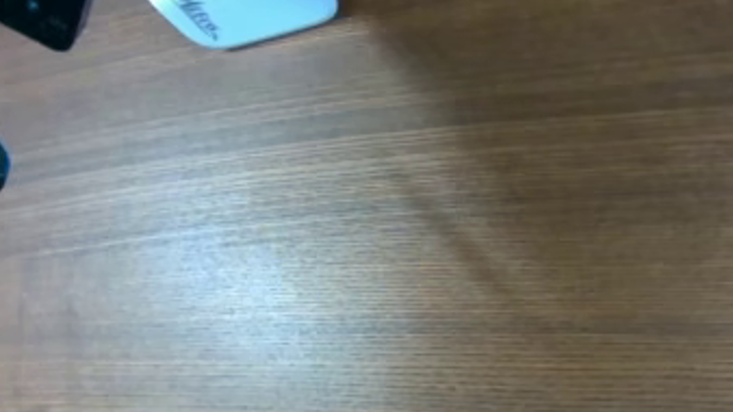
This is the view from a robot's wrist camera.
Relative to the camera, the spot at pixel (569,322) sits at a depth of 30.3 cm.
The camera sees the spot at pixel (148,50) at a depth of 43.3 cm.
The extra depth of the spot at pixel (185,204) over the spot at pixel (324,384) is 5.5 cm.
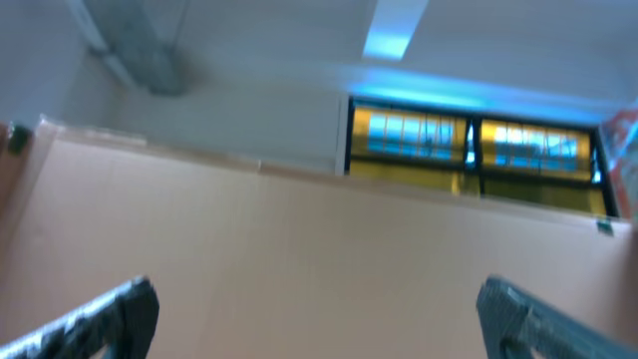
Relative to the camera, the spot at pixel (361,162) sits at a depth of 216.8 cm.
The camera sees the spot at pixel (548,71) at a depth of 247.5 cm.
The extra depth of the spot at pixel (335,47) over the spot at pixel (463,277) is 180.2 cm.
